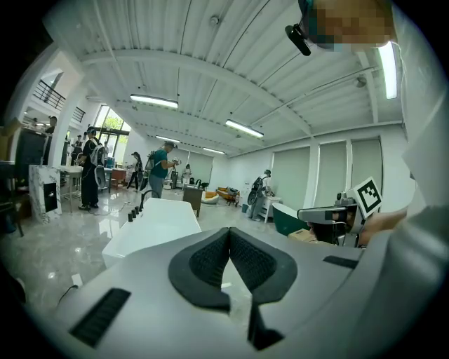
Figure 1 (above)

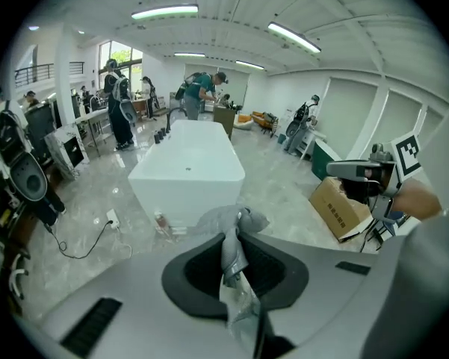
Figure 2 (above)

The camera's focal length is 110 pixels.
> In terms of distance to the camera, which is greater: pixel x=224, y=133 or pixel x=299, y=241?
pixel x=224, y=133
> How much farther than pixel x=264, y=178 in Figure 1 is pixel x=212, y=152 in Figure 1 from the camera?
6.5 ft
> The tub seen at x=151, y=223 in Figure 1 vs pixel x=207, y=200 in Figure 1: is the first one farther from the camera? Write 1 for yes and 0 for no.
0
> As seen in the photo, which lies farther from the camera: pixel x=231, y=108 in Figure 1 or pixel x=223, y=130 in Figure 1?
pixel x=223, y=130 in Figure 1
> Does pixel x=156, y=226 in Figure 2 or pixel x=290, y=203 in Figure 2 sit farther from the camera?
pixel x=290, y=203 in Figure 2
